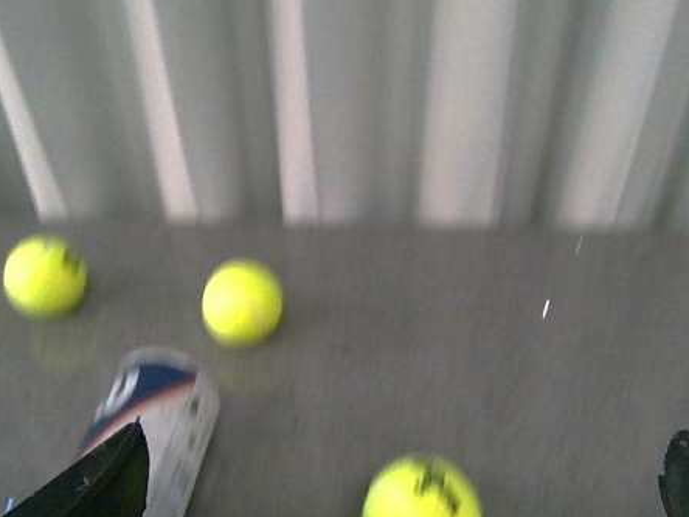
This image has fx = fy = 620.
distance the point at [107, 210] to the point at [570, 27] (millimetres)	549
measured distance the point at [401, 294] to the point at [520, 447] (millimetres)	202
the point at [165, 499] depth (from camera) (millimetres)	357
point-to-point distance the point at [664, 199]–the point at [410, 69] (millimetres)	332
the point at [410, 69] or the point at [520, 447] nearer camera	point at [520, 447]
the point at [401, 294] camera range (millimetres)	590
